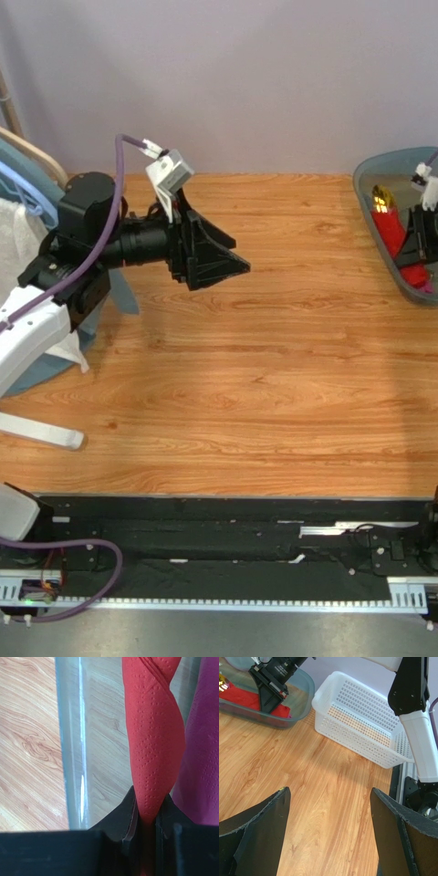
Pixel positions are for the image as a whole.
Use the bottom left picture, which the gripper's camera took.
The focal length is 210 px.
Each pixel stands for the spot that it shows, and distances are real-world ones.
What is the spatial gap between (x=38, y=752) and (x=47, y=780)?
3.5 cm

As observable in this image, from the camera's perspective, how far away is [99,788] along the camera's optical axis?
9.00 inches

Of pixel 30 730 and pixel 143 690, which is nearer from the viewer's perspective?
pixel 143 690

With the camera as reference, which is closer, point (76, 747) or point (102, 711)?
point (102, 711)

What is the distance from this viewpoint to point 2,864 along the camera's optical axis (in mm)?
34

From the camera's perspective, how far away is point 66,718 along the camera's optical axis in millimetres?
224

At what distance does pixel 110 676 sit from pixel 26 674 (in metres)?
0.108

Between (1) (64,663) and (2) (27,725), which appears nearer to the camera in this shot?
(1) (64,663)

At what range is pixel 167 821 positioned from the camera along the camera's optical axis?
0.083 meters

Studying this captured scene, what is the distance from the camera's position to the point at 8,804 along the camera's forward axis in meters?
0.365

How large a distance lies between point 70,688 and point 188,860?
0.662ft

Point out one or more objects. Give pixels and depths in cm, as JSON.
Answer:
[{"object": "paper napkin", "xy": [154, 747], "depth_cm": 7.8}]

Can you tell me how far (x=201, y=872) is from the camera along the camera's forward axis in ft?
0.095

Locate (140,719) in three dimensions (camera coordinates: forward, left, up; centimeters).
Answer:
(7.6, -1.1, 1.7)

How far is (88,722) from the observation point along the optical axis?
8.16 inches

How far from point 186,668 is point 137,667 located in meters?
0.085

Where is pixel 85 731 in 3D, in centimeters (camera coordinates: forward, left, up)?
(21.4, 2.2, 3.4)

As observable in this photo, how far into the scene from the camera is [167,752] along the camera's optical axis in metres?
0.080
